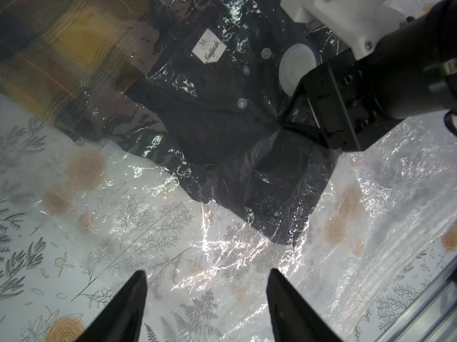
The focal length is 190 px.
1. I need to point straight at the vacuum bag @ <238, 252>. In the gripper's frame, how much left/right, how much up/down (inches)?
Right by 1.6 inches, down by 3.8 inches.
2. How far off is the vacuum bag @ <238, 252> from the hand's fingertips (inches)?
Approx. 5.8 inches.
